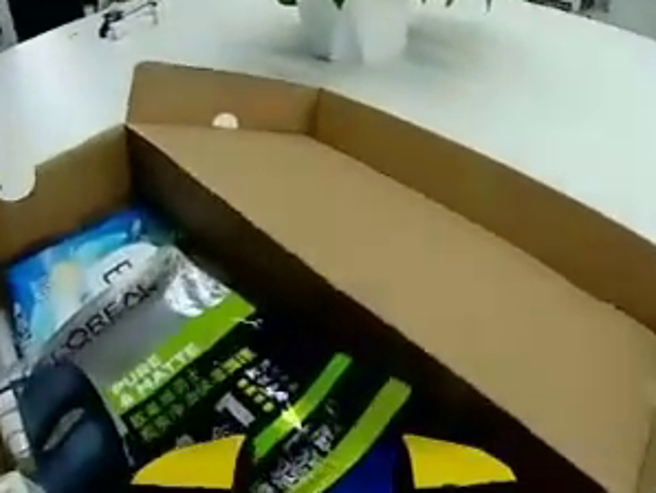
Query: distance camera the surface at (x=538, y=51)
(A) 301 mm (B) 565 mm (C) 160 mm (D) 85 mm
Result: B
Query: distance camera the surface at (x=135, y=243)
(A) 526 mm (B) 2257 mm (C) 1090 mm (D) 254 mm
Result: D
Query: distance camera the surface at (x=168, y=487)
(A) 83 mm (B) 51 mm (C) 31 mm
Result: A
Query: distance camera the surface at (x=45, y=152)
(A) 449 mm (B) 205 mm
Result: A
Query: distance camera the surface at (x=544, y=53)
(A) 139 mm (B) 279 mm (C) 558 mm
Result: C
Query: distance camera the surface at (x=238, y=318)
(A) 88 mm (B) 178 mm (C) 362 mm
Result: B
